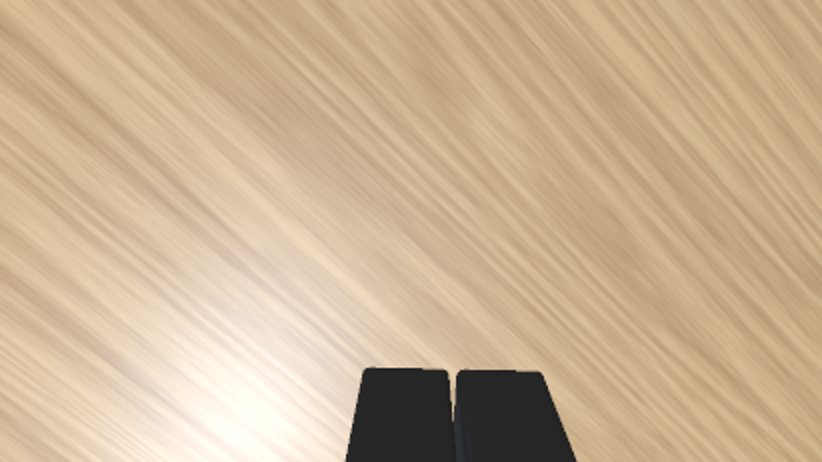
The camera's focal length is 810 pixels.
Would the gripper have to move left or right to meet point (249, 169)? Left
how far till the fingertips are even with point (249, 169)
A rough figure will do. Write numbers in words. Six centimetres
